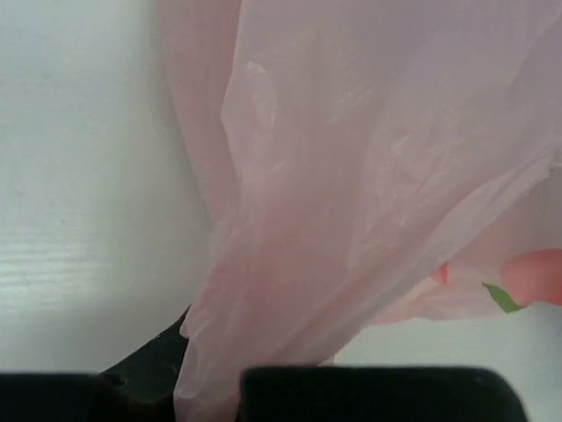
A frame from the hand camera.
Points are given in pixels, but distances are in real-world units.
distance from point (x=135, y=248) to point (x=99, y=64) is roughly 100 mm
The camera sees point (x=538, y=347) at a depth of 334 mm.
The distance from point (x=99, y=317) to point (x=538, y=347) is 302 mm.
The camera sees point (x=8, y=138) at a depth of 210 mm.
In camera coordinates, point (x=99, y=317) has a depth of 209 mm.
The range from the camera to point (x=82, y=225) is 216 mm.
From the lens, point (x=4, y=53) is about 218 mm away.
